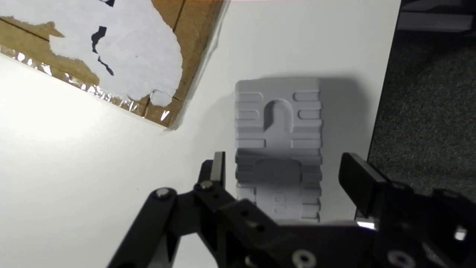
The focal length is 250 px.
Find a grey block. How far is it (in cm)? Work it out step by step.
Pixel: (277, 143)
Edge pixels: (236, 149), (320, 149)
Size in pixels = 320 - 236 = 84 px
Actual size: about 5.0 cm
Distance = focal length * actual size / size in pixels = 250 * 5.0 / 84 = 14.9 cm
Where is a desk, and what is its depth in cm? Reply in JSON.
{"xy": [93, 168], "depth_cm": 23.1}
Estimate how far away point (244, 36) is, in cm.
19.5
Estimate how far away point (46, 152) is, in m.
0.232
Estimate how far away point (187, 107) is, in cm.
21.1
